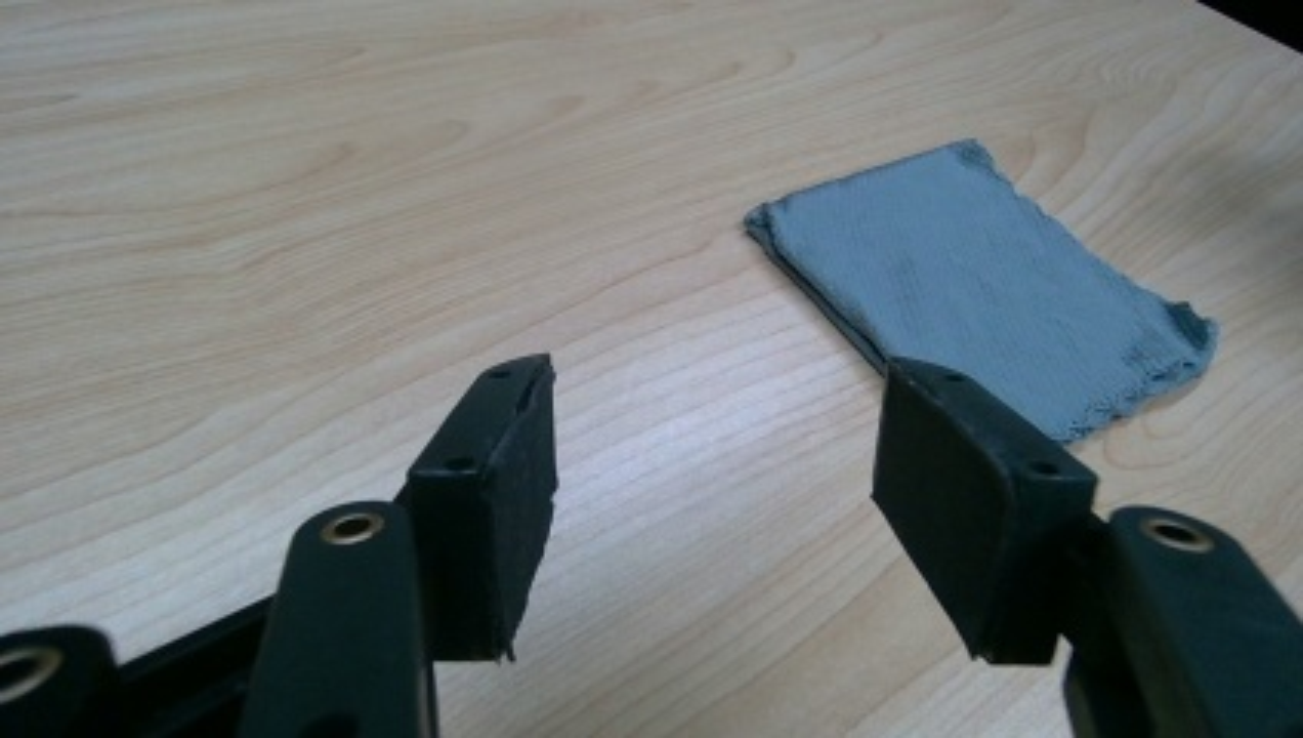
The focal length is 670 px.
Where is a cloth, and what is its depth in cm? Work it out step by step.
Position in the image: (948, 275)
Endpoints: (832, 181), (1129, 411)
Apparent size = √((1129 − 832)² + (411 − 181)²) = 376 px
Real size ≈ 12.8 cm
Distance from the camera = focal length × real size / apparent size = 670 × 12.8 / 376 = 22.8 cm
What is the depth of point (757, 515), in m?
0.17
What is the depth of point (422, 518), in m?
0.07
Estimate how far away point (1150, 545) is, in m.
0.06
